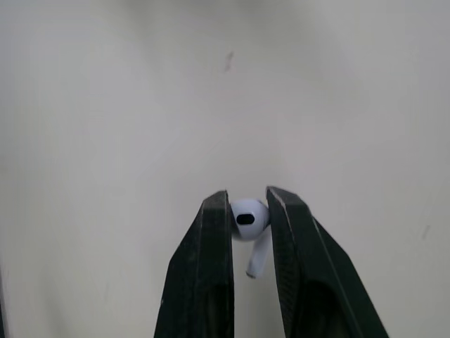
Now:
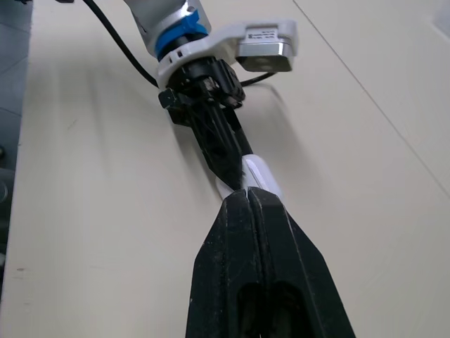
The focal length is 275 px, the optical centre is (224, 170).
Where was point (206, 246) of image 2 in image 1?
on the gripper
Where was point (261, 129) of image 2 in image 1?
out of view
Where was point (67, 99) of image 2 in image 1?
out of view
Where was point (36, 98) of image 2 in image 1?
out of view
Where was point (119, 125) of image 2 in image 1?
out of view
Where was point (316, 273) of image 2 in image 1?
on the gripper
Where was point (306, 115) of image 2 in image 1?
out of view
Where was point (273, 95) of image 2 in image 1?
out of view
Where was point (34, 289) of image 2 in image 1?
[19, 166]
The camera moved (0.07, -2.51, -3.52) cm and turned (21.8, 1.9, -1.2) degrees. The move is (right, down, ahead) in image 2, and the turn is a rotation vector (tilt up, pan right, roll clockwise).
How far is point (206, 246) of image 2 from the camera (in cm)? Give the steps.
Same point in image 1: it moves with the camera, so can't triangulate
Estimated depth ≈ 6.8 cm
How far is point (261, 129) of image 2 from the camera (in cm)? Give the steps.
Same point in image 1: out of view, so can't triangulate
Estimated depth ≈ 28.8 cm
